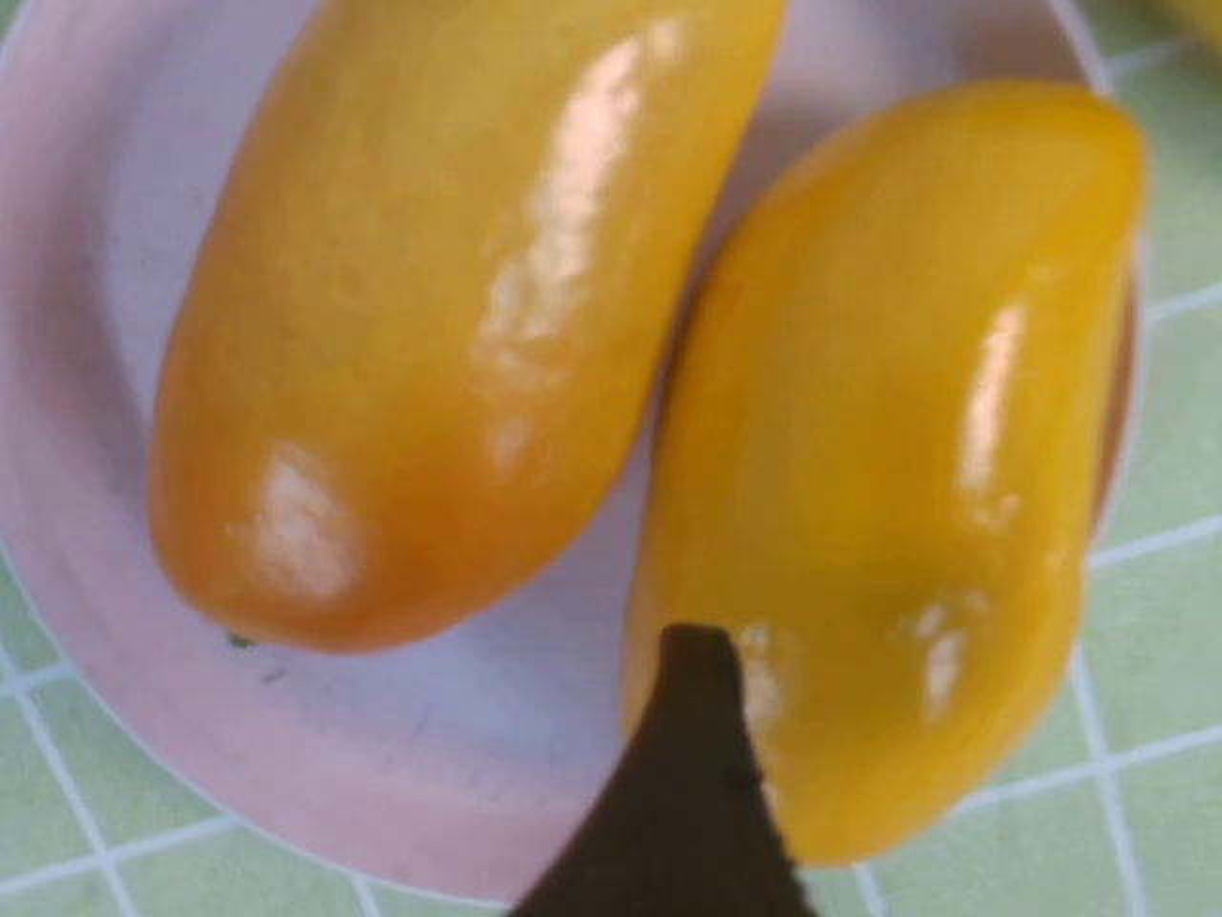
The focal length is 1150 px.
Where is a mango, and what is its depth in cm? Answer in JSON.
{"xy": [881, 440], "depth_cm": 14.5}
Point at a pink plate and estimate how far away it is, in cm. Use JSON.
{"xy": [434, 765], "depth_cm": 22.0}
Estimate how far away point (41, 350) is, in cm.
20.0
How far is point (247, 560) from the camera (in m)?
0.162
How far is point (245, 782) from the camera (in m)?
0.211
